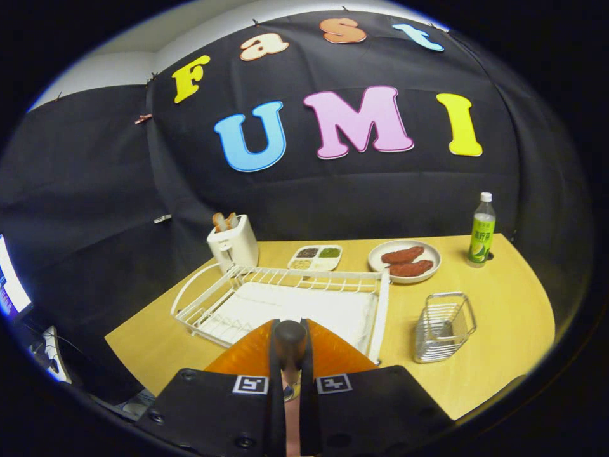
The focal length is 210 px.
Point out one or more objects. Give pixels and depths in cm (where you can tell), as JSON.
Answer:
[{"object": "lit monitor", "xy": [8, 275]}, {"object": "bottle", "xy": [481, 231]}, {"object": "toaster", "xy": [232, 245], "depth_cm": 57.6}, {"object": "white dish rack", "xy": [275, 301], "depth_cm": 46.1}, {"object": "wire basket", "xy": [443, 327]}]

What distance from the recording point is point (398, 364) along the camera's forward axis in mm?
235

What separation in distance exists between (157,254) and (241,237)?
2.225 feet

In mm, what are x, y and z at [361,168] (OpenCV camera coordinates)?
(201, -242, 686)

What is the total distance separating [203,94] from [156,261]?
0.998 meters

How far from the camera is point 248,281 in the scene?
0.576 m

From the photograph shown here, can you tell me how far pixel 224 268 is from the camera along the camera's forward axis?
59.6 centimetres

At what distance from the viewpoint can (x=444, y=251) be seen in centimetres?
52.8

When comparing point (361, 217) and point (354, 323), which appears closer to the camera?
point (354, 323)

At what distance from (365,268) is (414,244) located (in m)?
0.182

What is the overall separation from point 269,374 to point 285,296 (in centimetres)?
42.4

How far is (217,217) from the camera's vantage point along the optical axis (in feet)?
2.097

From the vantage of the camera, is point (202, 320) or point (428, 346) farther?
point (202, 320)

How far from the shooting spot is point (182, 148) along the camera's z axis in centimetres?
81.5

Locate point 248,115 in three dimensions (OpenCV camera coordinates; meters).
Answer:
(-0.212, -0.522, 0.691)

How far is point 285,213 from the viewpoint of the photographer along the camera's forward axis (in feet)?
2.717

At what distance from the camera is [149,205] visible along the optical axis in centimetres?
86.3

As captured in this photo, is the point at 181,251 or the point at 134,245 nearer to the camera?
the point at 134,245
